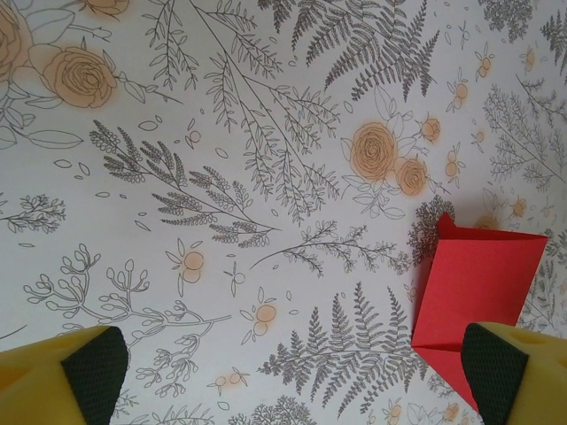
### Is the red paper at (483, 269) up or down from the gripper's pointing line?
It's down.

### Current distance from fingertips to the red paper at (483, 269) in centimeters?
21.6 cm in a straight line.

